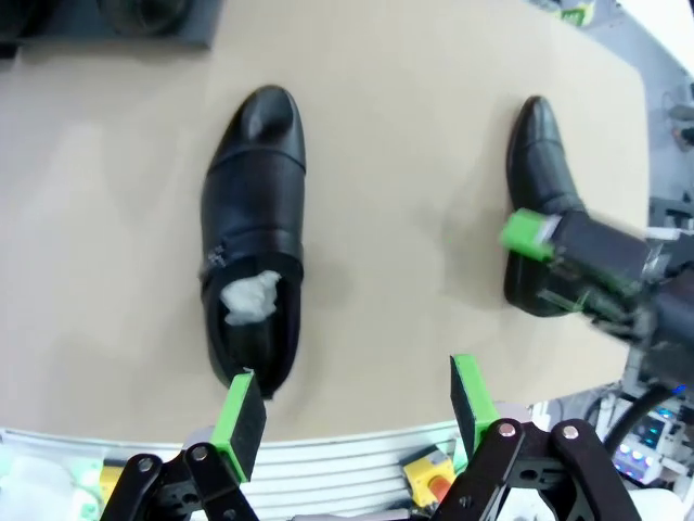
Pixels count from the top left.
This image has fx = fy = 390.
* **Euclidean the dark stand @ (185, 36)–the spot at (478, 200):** 14.1 in
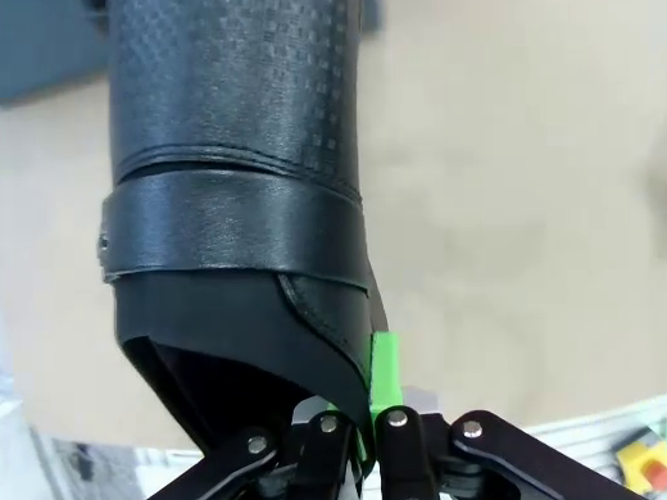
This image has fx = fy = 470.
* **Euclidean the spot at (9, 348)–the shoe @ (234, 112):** 21.6 in
